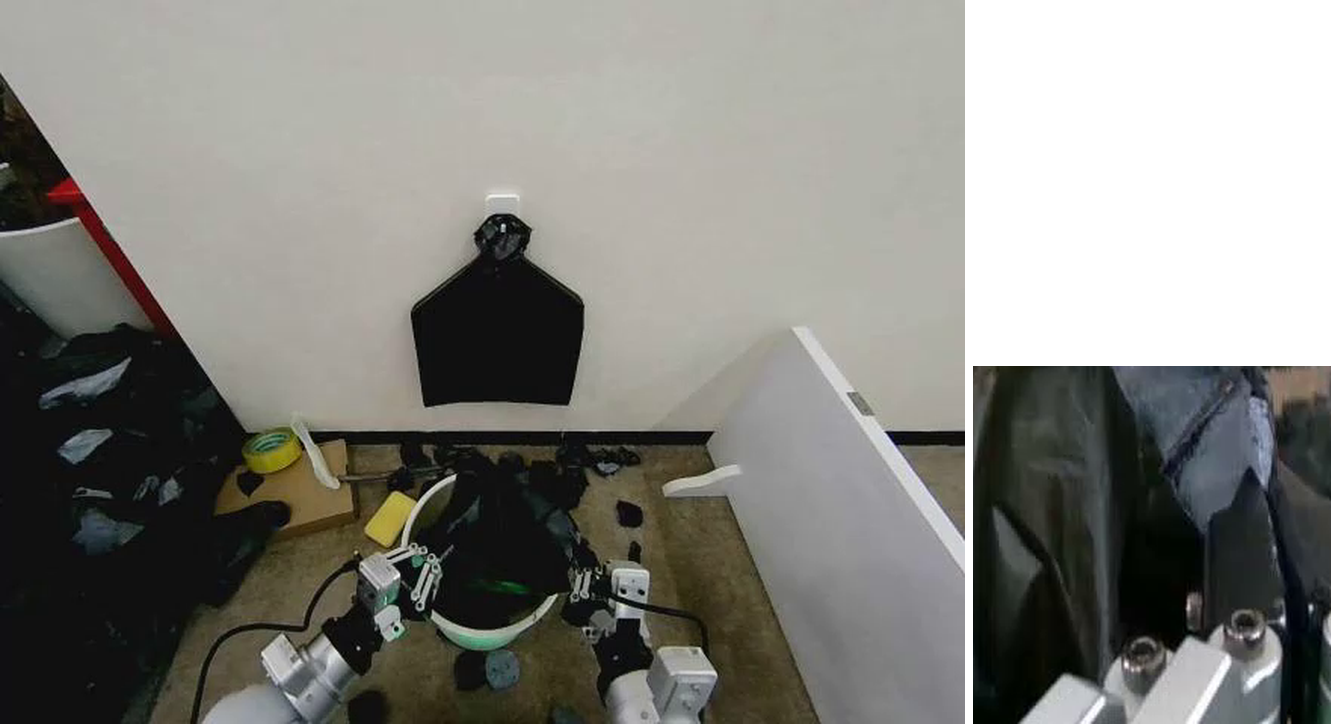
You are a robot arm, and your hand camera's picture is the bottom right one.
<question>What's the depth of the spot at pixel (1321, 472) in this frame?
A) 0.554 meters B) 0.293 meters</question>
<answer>A) 0.554 meters</answer>
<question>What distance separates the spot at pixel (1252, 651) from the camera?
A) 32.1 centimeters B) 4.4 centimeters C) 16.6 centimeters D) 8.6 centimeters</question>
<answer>D) 8.6 centimeters</answer>
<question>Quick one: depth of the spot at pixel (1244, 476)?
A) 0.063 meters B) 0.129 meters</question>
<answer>B) 0.129 meters</answer>
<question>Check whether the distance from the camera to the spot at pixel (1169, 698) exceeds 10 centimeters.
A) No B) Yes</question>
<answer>A) No</answer>
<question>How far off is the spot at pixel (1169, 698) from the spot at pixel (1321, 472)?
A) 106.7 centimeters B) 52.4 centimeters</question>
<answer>B) 52.4 centimeters</answer>
